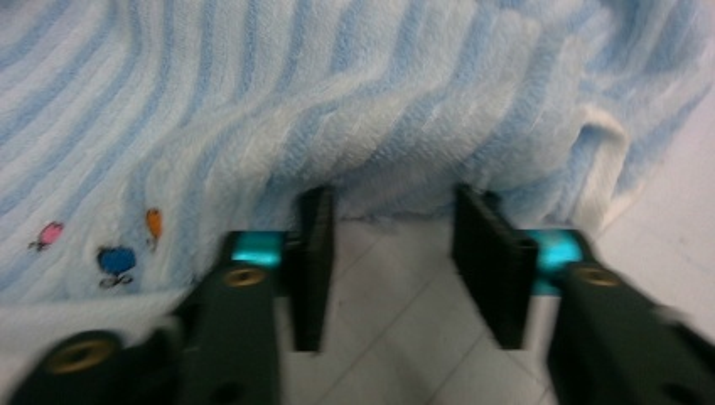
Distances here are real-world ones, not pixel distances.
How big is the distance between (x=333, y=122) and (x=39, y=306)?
9.0cm

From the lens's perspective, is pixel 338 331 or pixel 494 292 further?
pixel 338 331

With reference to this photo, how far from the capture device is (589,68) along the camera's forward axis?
0.14 m

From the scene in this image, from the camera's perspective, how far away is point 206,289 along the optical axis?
6.4 cm

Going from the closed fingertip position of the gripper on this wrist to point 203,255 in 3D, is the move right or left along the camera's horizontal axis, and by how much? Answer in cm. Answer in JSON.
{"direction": "left", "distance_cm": 4.8}

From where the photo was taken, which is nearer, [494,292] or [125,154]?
[494,292]

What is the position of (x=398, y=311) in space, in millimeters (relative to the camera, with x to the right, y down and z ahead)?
(11, 30, 100)

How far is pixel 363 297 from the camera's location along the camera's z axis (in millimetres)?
102

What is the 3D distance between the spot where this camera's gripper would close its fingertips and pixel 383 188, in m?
0.02

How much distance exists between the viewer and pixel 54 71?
0.497ft

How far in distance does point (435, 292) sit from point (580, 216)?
0.04m

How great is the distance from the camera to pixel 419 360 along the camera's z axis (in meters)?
0.09

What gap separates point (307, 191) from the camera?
0.09 meters

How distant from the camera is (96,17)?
169 mm

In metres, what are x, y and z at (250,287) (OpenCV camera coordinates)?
(-0.019, 0.015, 0.065)

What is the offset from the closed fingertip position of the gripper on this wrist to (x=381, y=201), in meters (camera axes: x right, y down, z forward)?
(-0.002, -0.007, -0.017)

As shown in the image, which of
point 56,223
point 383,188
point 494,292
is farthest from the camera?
point 56,223

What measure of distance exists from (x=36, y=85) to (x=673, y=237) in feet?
0.77

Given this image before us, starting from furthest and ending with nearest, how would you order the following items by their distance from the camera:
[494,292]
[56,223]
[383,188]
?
[56,223] → [383,188] → [494,292]

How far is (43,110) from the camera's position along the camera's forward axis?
0.461ft

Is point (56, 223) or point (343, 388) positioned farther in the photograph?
point (56, 223)

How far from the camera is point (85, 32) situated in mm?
163

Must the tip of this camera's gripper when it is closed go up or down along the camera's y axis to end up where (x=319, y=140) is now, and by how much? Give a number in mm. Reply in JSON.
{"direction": "up", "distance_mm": 21}

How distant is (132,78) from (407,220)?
0.13 m

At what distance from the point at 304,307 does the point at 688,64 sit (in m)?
0.16

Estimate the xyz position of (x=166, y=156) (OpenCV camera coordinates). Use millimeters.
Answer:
(-52, -12, 99)
